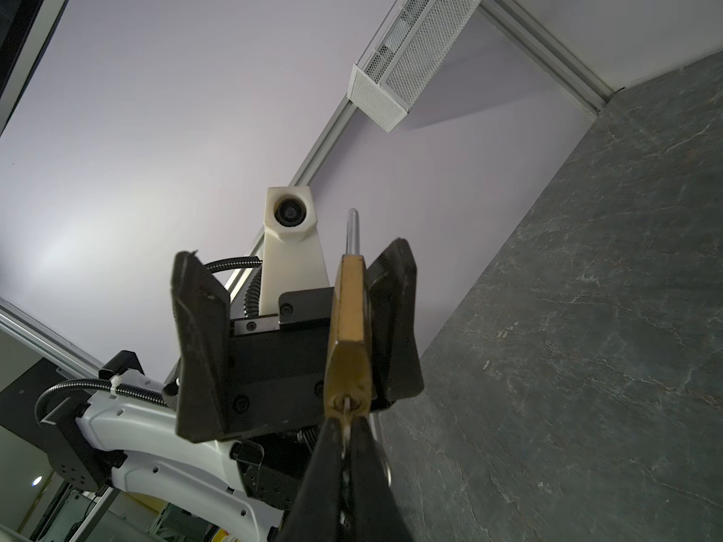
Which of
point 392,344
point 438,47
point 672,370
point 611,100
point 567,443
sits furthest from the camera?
point 611,100

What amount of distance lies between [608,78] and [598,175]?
23.6cm

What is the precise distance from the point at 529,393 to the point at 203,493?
1.237ft

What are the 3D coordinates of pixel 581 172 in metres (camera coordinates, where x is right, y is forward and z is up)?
(0.351, 0.507, 0.149)

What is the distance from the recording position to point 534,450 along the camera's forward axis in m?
0.318

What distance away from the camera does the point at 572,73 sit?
582 millimetres

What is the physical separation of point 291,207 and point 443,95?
0.523 metres

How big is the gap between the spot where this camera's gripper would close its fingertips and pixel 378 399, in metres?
0.072

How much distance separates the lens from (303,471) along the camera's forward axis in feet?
0.791

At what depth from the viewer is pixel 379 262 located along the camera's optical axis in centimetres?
13.6

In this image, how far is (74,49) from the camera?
54.2 cm

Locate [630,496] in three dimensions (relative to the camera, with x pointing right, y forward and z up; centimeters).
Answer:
(19.4, 23.8, -15.3)

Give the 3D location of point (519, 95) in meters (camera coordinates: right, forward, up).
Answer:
(0.305, 0.601, 0.321)

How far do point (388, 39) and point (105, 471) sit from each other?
626mm

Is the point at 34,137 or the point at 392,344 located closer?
the point at 392,344

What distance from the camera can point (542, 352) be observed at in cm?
37.5

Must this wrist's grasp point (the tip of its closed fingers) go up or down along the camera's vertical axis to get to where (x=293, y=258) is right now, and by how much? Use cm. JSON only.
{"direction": "up", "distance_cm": 5.6}

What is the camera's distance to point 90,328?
634 millimetres

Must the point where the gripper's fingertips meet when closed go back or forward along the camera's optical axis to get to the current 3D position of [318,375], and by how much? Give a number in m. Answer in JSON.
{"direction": "forward", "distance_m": 0.063}

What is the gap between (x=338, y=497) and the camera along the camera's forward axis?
65 millimetres

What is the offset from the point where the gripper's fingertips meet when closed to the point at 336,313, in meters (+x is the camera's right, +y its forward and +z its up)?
(-0.002, 0.007, 0.034)

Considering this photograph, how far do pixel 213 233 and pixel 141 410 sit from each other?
37.8cm

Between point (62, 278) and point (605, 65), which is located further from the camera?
point (62, 278)

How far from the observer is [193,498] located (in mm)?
331

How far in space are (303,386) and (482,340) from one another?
0.394 meters

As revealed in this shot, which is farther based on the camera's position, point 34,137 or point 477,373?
point 34,137

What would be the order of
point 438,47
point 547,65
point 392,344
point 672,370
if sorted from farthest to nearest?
point 547,65 > point 438,47 > point 672,370 > point 392,344
